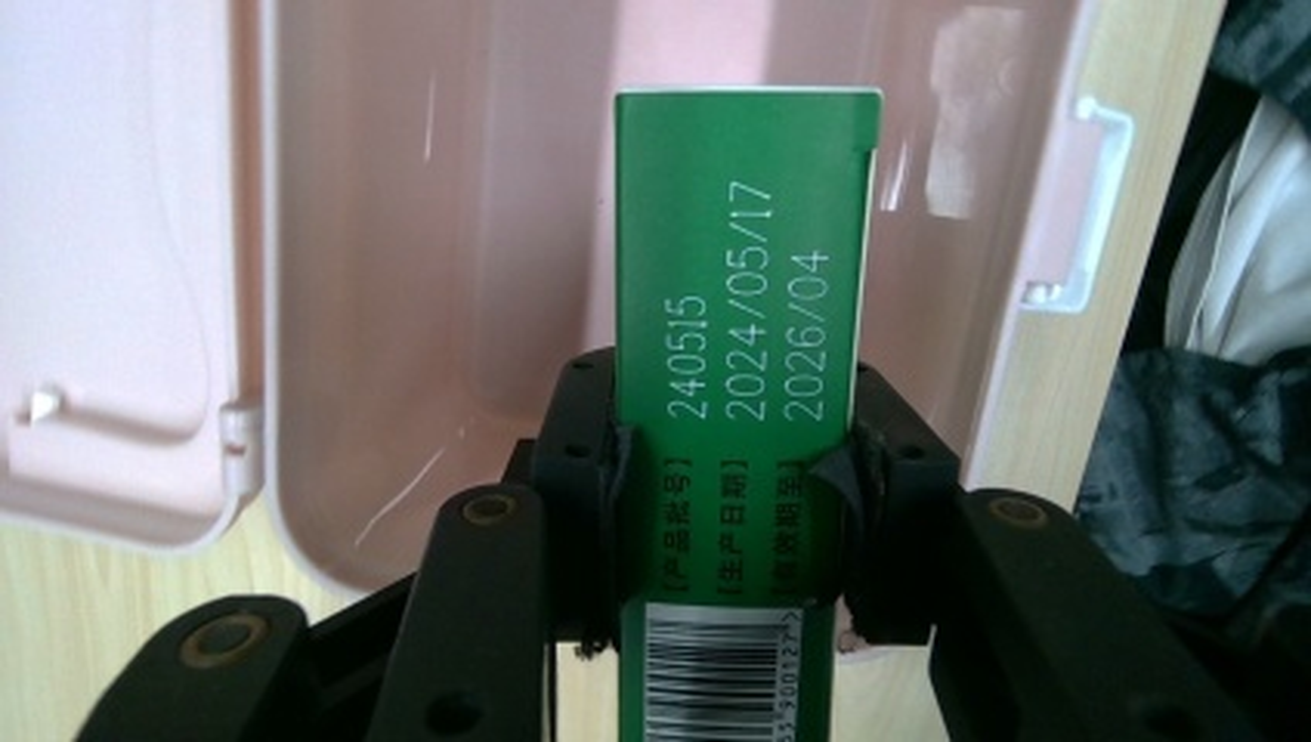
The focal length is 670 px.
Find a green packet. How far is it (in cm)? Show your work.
Pixel: (743, 162)
Edge pixels: (616, 415), (848, 415)
Size in pixels = 848 - 616 = 232 px
Real size: about 2.9 cm
Distance = focal length * real size / size in pixels = 670 * 2.9 / 232 = 8.4 cm
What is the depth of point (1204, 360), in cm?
30.7
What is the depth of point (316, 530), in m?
0.161
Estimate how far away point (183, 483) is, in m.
0.175
